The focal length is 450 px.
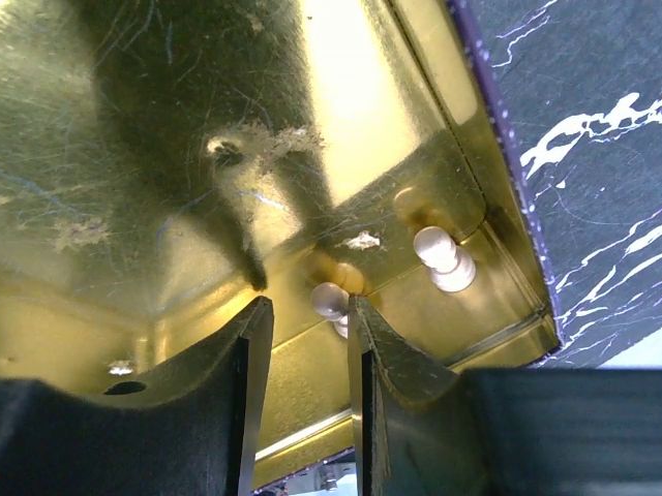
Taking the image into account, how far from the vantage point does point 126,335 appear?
15.4 centimetres

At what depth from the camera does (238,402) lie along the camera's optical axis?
101 millimetres

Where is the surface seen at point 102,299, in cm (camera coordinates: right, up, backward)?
(-7.0, -1.6, -13.6)

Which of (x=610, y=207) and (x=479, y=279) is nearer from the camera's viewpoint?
(x=479, y=279)

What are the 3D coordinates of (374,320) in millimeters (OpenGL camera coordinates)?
(11, -19, -116)

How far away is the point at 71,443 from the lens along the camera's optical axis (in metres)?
0.042

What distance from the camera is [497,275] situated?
0.490 ft

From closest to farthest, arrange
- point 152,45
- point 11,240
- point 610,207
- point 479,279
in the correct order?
1. point 152,45
2. point 11,240
3. point 479,279
4. point 610,207

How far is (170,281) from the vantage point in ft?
0.455

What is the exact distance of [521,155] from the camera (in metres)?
0.144

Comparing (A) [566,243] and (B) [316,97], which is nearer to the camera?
(B) [316,97]

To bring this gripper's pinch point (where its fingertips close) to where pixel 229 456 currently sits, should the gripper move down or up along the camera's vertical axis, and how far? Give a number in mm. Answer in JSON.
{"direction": "down", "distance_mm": 24}

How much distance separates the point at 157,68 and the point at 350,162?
53 millimetres

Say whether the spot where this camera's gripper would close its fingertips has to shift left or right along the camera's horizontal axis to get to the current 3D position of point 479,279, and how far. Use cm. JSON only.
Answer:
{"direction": "right", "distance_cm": 5.8}

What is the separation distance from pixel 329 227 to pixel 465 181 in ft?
0.146

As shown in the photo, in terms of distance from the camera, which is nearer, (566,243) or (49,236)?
(49,236)

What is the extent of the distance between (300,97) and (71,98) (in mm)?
47

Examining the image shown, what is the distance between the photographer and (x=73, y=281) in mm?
127

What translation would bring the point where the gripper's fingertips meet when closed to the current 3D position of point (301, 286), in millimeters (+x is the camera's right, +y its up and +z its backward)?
(-2, 5, -9)

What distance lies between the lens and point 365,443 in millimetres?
96

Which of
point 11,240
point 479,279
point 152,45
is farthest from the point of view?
point 479,279

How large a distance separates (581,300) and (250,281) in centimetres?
19.2

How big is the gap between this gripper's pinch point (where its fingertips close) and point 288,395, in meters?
0.040

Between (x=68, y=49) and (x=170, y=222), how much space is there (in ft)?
0.161

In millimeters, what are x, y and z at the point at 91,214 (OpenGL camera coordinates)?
(-60, 8, -111)

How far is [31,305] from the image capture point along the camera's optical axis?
130mm

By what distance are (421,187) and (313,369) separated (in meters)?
0.078
